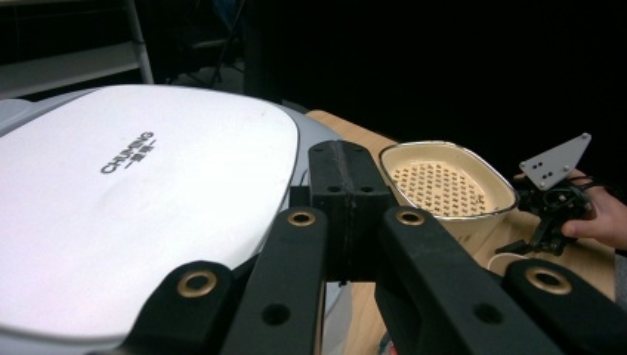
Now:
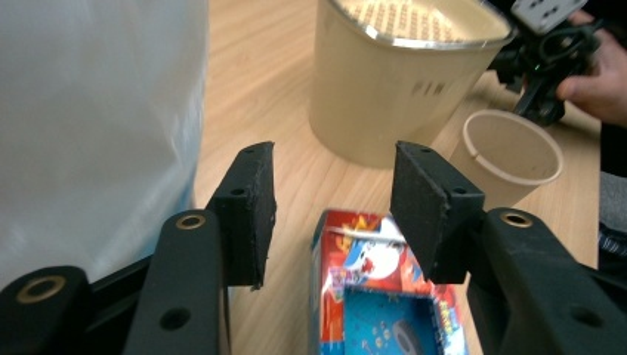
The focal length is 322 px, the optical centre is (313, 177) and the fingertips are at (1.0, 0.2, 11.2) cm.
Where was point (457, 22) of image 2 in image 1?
[478, 181]
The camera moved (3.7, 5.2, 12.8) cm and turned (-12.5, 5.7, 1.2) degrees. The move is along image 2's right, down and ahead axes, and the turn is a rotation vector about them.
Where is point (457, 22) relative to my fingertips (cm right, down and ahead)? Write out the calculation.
Same point in image 1: (478, 181)
Lens distortion: small
Without the rotation = (478, 181) rotated by (12.5, -5.7, -1.2) degrees = (442, 108)
Shift in y = 108 - 22 = 86 px
Pixels from centre = 108 - 177 = -69 px
Depth = (focal length · move down - pixels from centre · move ahead) / shift = (322 · 5.2 - (-69) · 12.8) / 86 = (1674.4 - (-883.2)) / 86 = 2557.6 / 86 = 29.7 cm
Right of the camera ≈ 13.4 cm
Down from the camera ≈ -14.4 cm
Offset = (right, down, depth) - fingertips = (13.4, -14.4, 29.7) - (1.0, 0.2, 11.2) = (12.4, -14.6, 18.5) cm
Is that point where the fingertips would close? no
